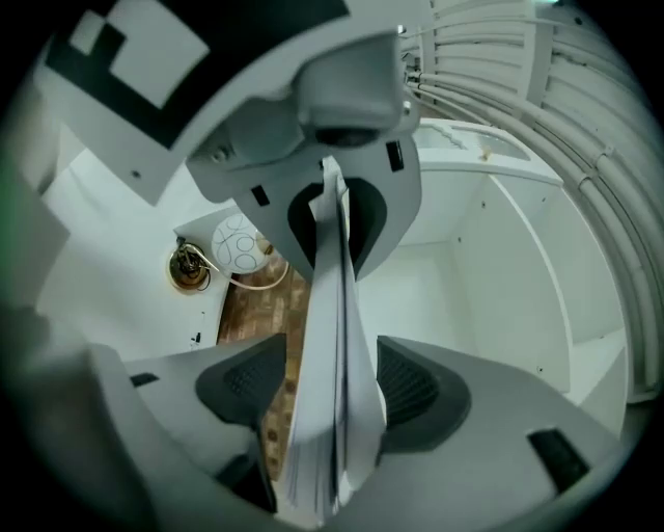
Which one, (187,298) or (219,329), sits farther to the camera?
(219,329)

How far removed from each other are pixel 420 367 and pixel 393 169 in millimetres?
94

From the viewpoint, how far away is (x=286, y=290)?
508 mm

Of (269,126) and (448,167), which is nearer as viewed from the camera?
(269,126)

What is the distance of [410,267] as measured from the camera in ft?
1.298

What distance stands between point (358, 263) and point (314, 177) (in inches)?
2.80

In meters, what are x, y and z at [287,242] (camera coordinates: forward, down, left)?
(0.109, -0.013, 0.030)

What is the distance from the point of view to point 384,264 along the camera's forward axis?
1.367 feet

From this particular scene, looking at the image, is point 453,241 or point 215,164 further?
point 453,241

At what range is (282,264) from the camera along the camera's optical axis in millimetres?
566

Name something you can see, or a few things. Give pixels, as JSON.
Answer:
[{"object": "book", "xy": [332, 344]}]

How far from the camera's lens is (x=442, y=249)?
15.44 inches

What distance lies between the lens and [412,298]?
14.10 inches

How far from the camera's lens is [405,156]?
0.071 metres

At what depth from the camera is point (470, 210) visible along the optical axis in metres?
0.277

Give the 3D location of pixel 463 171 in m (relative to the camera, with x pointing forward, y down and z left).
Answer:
(0.213, -0.164, -0.247)

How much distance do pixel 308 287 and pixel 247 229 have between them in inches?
11.13

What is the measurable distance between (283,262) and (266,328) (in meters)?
0.241
